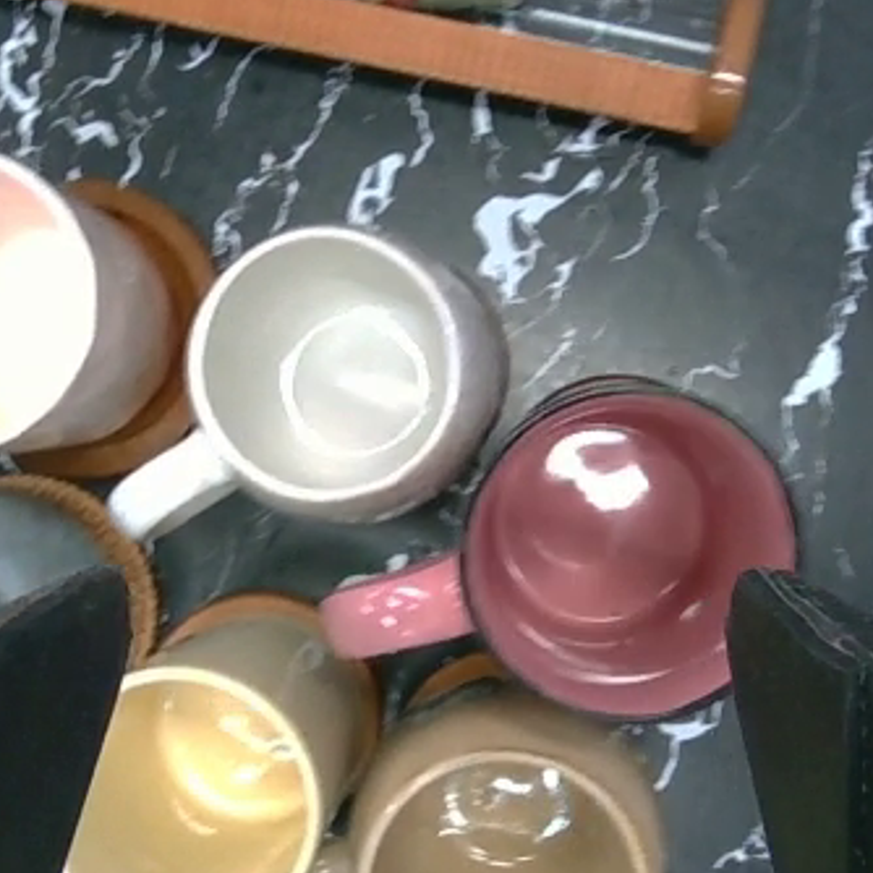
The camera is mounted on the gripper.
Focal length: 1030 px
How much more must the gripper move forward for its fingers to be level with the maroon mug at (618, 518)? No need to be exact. 6 inches
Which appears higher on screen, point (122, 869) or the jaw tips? The jaw tips
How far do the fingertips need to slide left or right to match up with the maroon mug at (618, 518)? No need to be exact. Right by 2 inches
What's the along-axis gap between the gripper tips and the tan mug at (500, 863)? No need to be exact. 2 inches
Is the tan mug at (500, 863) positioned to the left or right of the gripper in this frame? Right
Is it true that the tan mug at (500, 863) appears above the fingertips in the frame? No
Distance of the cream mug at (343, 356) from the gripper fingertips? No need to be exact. 9 inches
